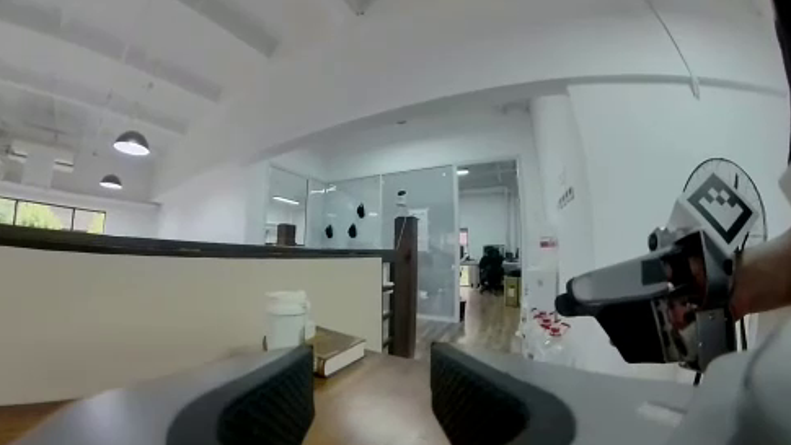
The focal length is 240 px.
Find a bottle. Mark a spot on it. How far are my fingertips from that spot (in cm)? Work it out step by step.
Where the fingertips would meet: pixel (398, 339), depth: about 11.0 cm
Bottle: pixel (286, 320), depth: about 39.3 cm
Ahead = object depth - fingertip depth = 39.3 - 11.0 = 28.3 cm
Right of the fingertips: about -17.3 cm
Down from the fingertips: about 10.9 cm
Straight-line distance = sqrt(ahead^2 + right^2 + down^2) = sqrt(28.3^2 + (-17.3)^2 + 10.9^2) = 34.9 cm
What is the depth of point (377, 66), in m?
2.019
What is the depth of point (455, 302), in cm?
346.2
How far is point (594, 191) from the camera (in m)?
1.232
